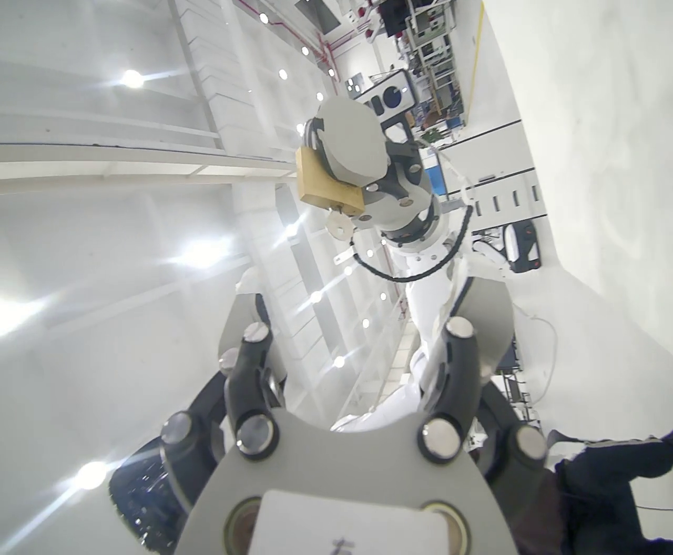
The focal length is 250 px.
Under 10 cm from the camera, the point at 584,19?
A) No B) Yes
=> A
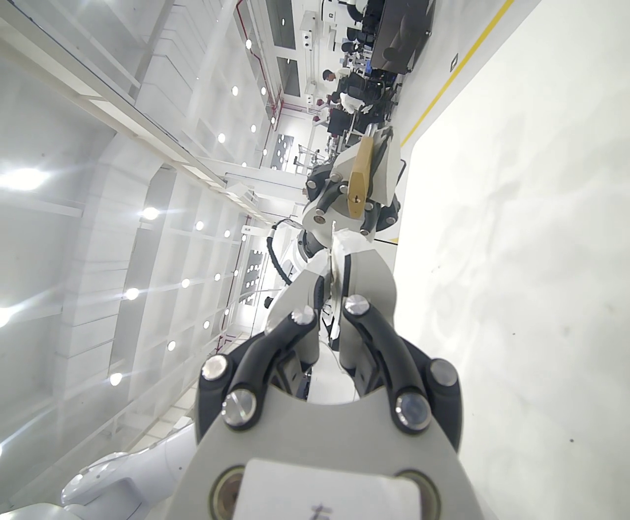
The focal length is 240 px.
Under 30 cm from the camera, the point at 567,425?
A) Yes B) No
=> A
